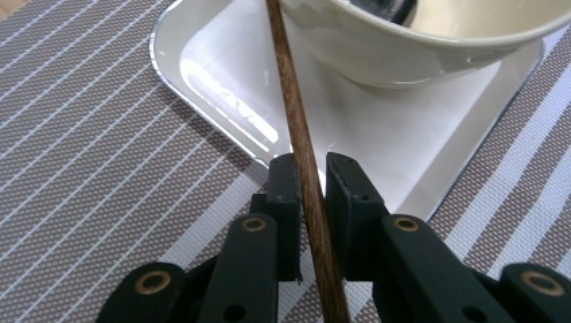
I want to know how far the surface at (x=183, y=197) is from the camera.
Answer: 5.3in
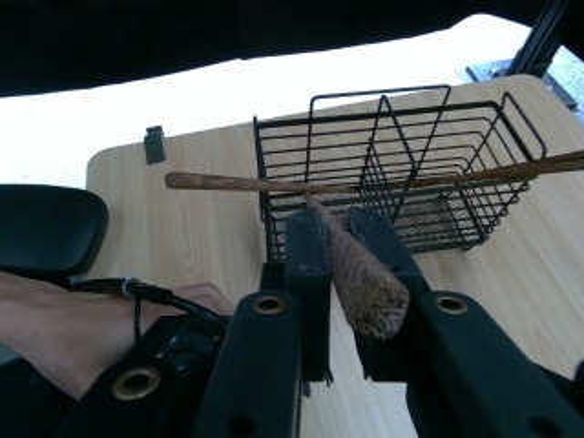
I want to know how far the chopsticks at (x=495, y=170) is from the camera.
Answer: 11.3in
